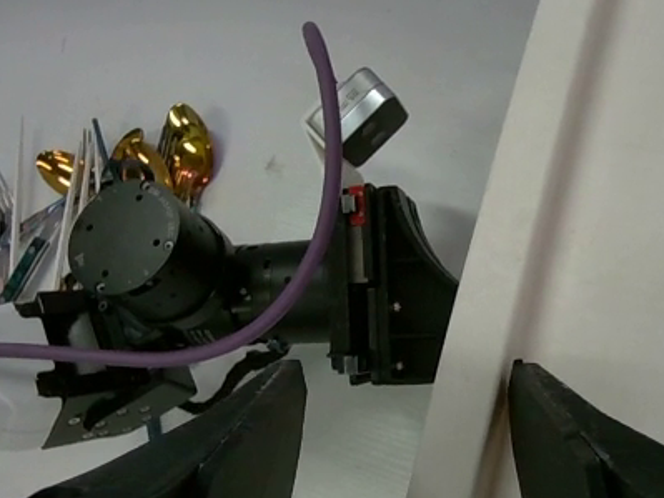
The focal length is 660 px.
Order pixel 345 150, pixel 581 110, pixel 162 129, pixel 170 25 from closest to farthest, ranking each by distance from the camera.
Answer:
pixel 581 110, pixel 345 150, pixel 162 129, pixel 170 25

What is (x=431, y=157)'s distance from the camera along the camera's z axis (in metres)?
0.453

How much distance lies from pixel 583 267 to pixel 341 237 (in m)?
0.187

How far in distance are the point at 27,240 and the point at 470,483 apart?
540 mm

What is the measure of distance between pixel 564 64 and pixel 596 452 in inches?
4.13

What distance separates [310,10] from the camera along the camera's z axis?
1.797ft

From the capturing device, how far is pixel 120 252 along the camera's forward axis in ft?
0.985

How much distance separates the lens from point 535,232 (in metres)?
0.146

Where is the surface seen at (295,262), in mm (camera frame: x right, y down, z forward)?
(-18, 7, 346)

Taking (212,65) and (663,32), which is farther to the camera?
(212,65)

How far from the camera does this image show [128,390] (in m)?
0.353

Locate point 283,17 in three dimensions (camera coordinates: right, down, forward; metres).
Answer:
(-0.038, -0.190, 0.557)

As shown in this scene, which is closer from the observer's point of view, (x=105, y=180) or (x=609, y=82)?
(x=609, y=82)

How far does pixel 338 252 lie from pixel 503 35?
0.782 feet

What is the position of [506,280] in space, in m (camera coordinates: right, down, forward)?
(0.039, 0.007, 0.144)

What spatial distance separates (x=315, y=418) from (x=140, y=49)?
0.382m

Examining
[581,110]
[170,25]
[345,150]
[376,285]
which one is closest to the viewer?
[581,110]

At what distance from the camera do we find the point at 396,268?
33.3cm

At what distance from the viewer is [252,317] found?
0.347 metres

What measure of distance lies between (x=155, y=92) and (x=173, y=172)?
0.104m

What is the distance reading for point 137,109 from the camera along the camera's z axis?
591mm

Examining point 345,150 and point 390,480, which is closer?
point 345,150

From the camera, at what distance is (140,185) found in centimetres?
30.9
